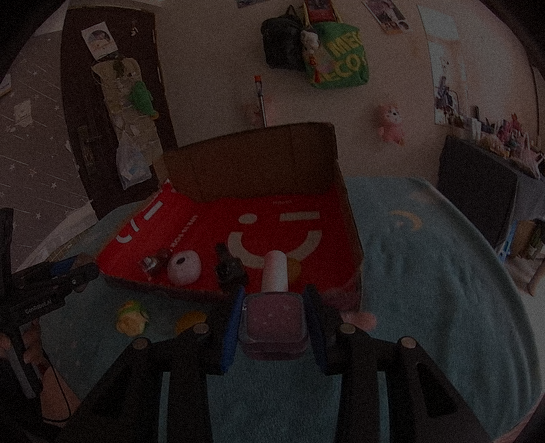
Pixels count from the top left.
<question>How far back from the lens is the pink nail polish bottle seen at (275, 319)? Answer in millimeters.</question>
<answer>97</answer>
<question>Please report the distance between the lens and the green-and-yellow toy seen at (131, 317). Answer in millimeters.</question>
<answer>178</answer>
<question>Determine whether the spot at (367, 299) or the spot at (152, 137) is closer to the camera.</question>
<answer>spot at (367, 299)</answer>
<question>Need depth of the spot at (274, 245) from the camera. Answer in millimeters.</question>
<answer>284</answer>
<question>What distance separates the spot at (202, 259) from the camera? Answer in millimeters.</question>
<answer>280</answer>
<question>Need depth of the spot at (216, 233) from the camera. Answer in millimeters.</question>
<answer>327</answer>
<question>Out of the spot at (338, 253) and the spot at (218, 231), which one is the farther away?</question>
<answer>spot at (218, 231)</answer>
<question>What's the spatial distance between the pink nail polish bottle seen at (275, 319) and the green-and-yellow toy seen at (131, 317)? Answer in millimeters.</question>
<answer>183</answer>
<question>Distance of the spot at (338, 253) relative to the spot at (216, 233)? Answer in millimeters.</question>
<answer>190</answer>
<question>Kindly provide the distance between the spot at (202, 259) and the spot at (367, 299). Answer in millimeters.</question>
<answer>216</answer>
